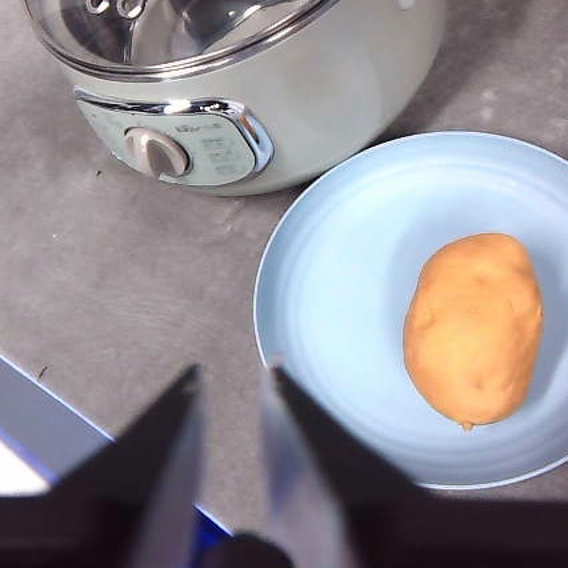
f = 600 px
<question>If depth keying removed only the more distant of the lid and the potato, would the potato disappear from the picture?</question>
<answer>no</answer>
<question>Dragging the lid to the left in the image: toward the centre or away from the centre?</question>
<answer>away from the centre</answer>
<question>To swap the potato and the knob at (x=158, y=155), which way should someone at the camera slide the knob, left or right?</question>
<answer>right</answer>
<question>From the camera's view, would pushing the potato on its right side make it slide toward the lid?</question>
<answer>yes</answer>
<question>Suppose a robot must pull the knob, not push it, so it ends up further off-centre in the image. Which side of the knob should the gripper hold, left or right?</question>
<answer>left</answer>
<question>Once the picture is rotated 180 degrees, which would have the smaller top-origin y pixel value, the potato or the knob?</question>
<answer>the potato</answer>
